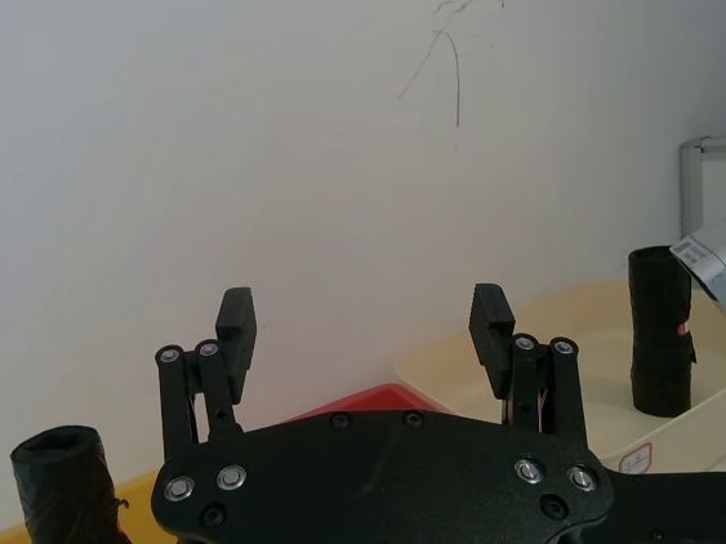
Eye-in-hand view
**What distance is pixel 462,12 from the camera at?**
~21.6 in

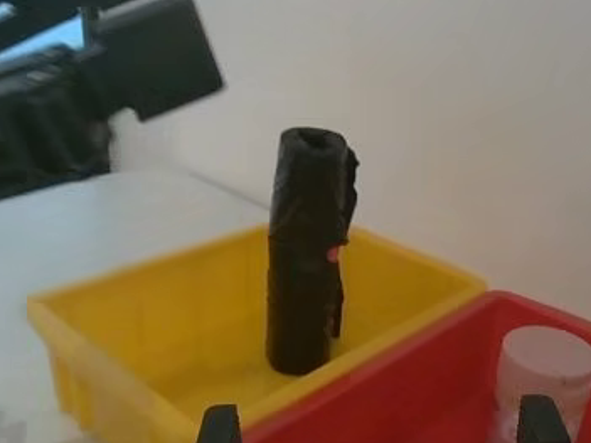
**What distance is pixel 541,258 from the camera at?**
~19.4 in

